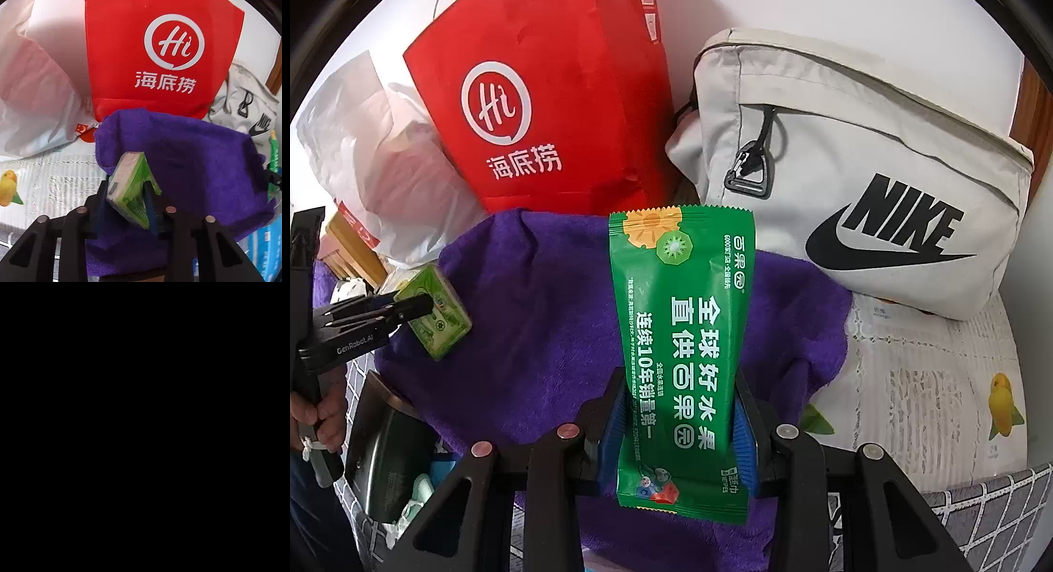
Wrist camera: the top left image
nearest to cam (the spot at pixel (90, 185)|the small green tissue pack near (131, 191)): The small green tissue pack near (131, 191).
depth of the spot at pixel (70, 80): 16.7cm.
lens-to-spot at pixel (152, 124) distance: 21.8cm.
the spot at pixel (83, 134) distance from lens: 21.0cm.
depth offset the spot at pixel (106, 142) relative to the spot at pixel (60, 223): 9.9cm.
3D distance between the small green tissue pack near (131, 191) and the spot at pixel (106, 142): 7.7cm.
measured depth of the spot at pixel (98, 187): 16.6cm.
